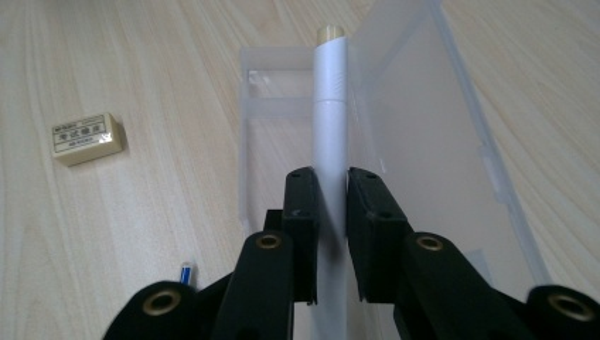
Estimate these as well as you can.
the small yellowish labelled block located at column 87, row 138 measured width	2.4 centimetres
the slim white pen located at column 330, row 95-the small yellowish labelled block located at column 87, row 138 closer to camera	the slim white pen
